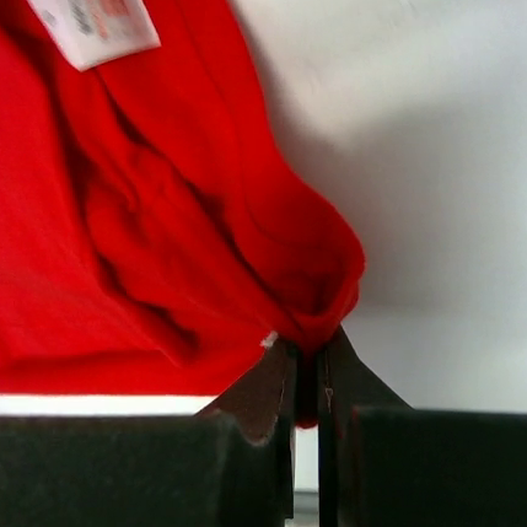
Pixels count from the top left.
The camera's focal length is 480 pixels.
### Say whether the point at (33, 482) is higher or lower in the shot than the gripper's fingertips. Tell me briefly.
The point at (33, 482) is lower in the shot.

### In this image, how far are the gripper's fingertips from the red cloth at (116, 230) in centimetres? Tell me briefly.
I estimate 7.2 centimeters.

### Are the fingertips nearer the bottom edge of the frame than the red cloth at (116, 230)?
Yes.

